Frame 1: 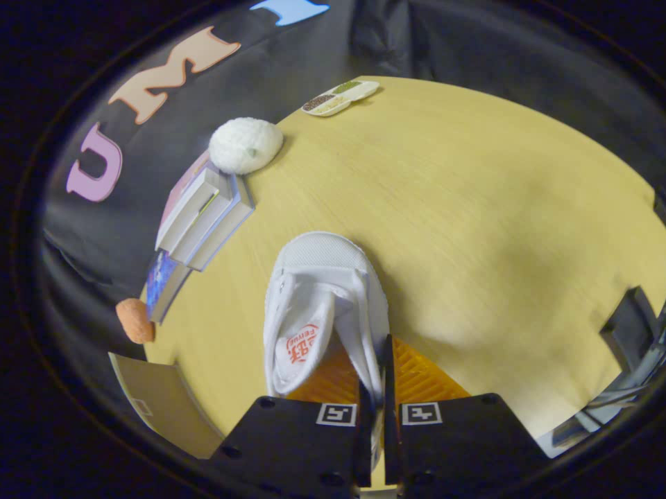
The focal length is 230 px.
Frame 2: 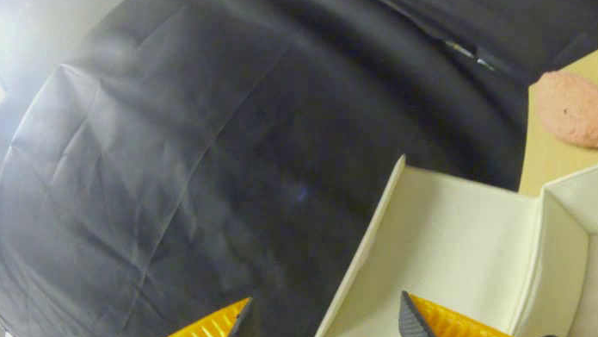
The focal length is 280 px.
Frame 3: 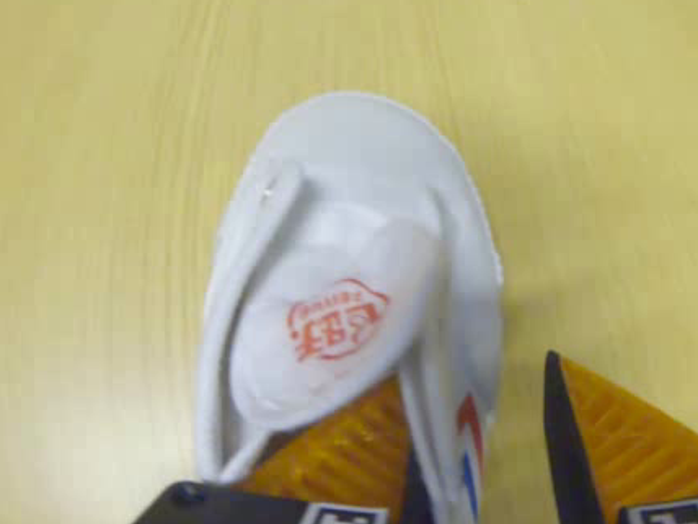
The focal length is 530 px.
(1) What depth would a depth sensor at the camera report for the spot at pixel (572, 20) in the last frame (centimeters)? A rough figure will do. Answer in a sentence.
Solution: Measured from the camera, the spot at pixel (572, 20) in the last frame is 28 cm away.
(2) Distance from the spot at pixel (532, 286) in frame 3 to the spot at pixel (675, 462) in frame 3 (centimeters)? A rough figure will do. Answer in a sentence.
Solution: The Euclidean distance from the spot at pixel (675, 462) in frame 3 to the spot at pixel (532, 286) in frame 3 measures 13 cm.
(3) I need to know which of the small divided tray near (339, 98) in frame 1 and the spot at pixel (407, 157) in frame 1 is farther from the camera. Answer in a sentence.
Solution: Between the spot at pixel (407, 157) in frame 1 and the small divided tray near (339, 98) in frame 1, the one that lies farther from the camera is the small divided tray near (339, 98) in frame 1.
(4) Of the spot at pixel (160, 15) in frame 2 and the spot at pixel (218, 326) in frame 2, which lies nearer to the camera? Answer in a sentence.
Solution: Of the spot at pixel (160, 15) in frame 2 and the spot at pixel (218, 326) in frame 2, the lower depth value goes to the spot at pixel (218, 326) in frame 2.
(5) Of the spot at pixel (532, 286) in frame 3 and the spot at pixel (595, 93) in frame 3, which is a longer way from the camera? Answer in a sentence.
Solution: Comparing how far the spot at pixel (532, 286) in frame 3 and the spot at pixel (595, 93) in frame 3 are from the camera, the farther is the spot at pixel (595, 93) in frame 3.
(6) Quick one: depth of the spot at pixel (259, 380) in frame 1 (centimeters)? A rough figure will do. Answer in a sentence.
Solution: Looking through the camera, the spot at pixel (259, 380) in frame 1 is about 21 cm away.
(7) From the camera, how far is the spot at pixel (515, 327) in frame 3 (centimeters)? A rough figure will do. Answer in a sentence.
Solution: The camera is separated from the spot at pixel (515, 327) in frame 3 by 20 cm.
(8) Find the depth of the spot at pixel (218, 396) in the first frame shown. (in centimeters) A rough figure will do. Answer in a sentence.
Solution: The distance from the camera to the spot at pixel (218, 396) in the first frame shown is 24 cm.
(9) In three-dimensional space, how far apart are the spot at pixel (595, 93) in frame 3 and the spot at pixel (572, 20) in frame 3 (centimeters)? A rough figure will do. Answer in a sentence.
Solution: The distance of the spot at pixel (595, 93) in frame 3 from the spot at pixel (572, 20) in frame 3 is about 7 cm.
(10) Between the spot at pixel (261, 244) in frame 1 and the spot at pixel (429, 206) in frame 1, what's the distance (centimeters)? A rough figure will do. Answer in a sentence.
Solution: Taking depth into account, the spot at pixel (261, 244) in frame 1 and the spot at pixel (429, 206) in frame 1 are 22 cm apart.
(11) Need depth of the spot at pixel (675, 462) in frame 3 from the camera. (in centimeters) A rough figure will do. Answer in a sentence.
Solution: The range from the camera to the spot at pixel (675, 462) in frame 3 is 9 cm.
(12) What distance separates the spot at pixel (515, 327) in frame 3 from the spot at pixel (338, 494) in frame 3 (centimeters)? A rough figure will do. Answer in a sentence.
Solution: Between the spot at pixel (515, 327) in frame 3 and the spot at pixel (338, 494) in frame 3, the distance is 13 cm.
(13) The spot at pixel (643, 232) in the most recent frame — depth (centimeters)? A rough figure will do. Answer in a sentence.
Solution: The camera depth at the spot at pixel (643, 232) in the most recent frame is 22 cm.
